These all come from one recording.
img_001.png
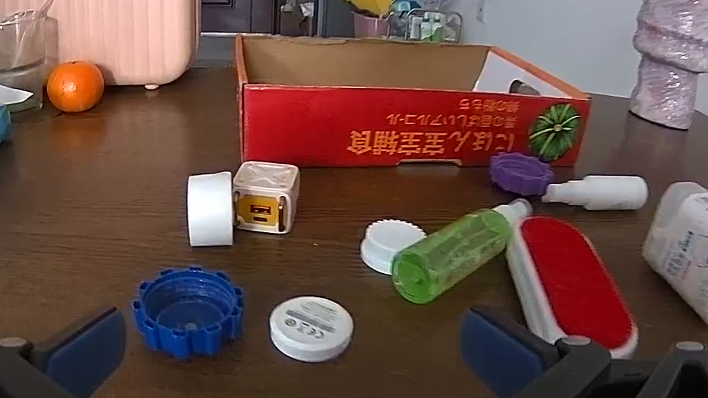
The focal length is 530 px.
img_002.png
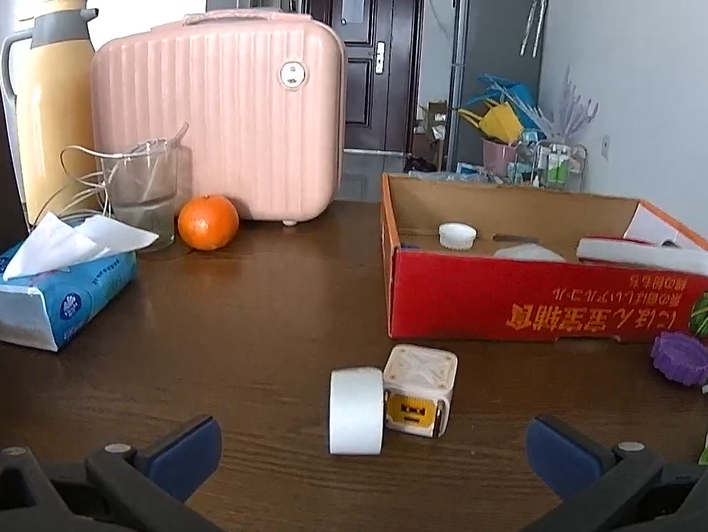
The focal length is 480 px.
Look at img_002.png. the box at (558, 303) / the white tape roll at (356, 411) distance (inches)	7.4
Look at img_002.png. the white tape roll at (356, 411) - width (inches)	1.0
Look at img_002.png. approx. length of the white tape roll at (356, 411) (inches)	1.7
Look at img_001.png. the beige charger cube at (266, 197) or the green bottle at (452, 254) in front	green bottle
